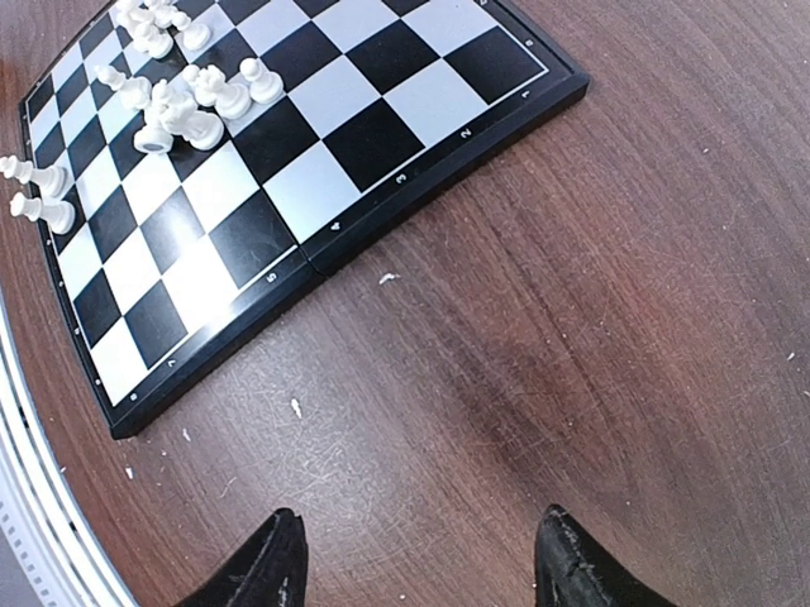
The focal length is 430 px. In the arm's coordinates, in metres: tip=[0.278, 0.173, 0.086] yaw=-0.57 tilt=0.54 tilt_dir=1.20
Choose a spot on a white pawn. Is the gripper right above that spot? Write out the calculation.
White pawn: pixel (52, 177)
Going straight down, the gripper lands at: (440, 455)
Offset right in the image ≈ -0.220 m
Offset up in the image ≈ 0.141 m
Image right, in the arm's axes = (cos(yaw), sin(yaw)) = (cos(-0.57), sin(-0.57)) = (0.842, -0.540)
Image up, in the arm's axes = (-sin(yaw), cos(yaw)) = (0.540, 0.842)
Move = offset right × image right + offset up × image up = -0.220 × (0.842, -0.540) + 0.141 × (0.540, 0.842) = (-0.109, 0.238) m
Goal = tip + move = (0.278, 0.173) + (-0.109, 0.238) = (0.169, 0.411) m
Length of the move = √((-0.109)² + 0.238²) = 0.262 m
Lined up (within 0.02 m)? 0.262 ≥ 0.02, so no
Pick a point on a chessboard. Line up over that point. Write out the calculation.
Chessboard: pixel (193, 245)
Going straight down, the gripper lands at: (440, 455)
Offset right in the image ≈ -0.106 m
Offset up in the image ≈ 0.090 m
Image right, in the arm's axes = (cos(yaw), sin(yaw)) = (cos(-0.57), sin(-0.57)) = (0.842, -0.540)
Image up, in the arm's axes = (-sin(yaw), cos(yaw)) = (0.540, 0.842)
Move = offset right × image right + offset up × image up = -0.106 × (0.842, -0.540) + 0.090 × (0.540, 0.842) = (-0.041, 0.133) m
Goal = tip + move = (0.278, 0.173) + (-0.041, 0.133) = (0.237, 0.306) m
Length of the move = √((-0.041)² + 0.133²) = 0.139 m
Lined up before moving (within 0.02 m)? 0.139 ≥ 0.02, so no
